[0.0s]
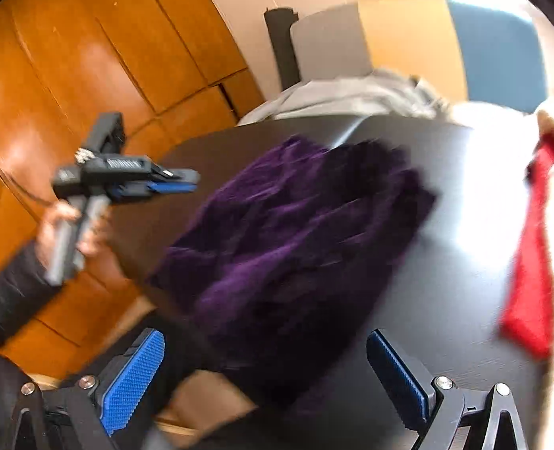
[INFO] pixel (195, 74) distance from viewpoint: 1.130 m.
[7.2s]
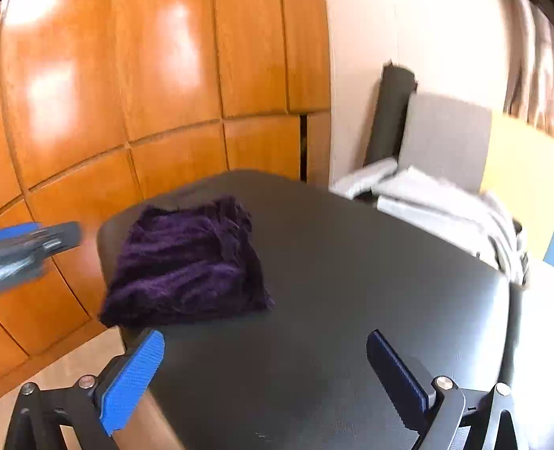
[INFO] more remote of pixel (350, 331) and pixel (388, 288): Pixel (388, 288).
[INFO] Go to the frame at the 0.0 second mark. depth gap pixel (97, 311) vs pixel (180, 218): 0.573 m.
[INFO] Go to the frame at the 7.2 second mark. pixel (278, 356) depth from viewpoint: 0.215 m.
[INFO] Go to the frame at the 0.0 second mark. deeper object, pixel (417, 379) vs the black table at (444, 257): The black table at (444, 257).
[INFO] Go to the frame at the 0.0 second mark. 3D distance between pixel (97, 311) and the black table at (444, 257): 1.439 m.
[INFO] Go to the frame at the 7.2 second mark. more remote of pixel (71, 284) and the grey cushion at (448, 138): The grey cushion at (448, 138).
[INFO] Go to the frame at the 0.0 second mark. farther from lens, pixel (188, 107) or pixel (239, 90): Pixel (239, 90).
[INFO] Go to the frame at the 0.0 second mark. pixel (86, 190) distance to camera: 0.239 m.
